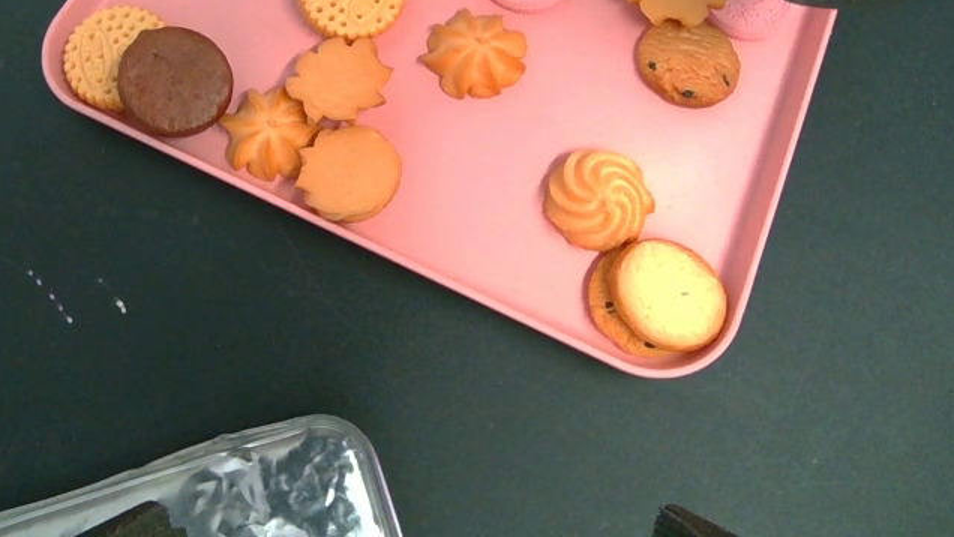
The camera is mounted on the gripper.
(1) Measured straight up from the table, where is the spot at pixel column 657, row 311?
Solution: 1.6 centimetres
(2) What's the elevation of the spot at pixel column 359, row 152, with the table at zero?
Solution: 1.7 centimetres
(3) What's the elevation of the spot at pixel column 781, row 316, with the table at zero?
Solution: 0.0 centimetres
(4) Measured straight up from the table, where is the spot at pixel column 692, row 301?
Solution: 1.6 centimetres
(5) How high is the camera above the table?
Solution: 25.3 centimetres
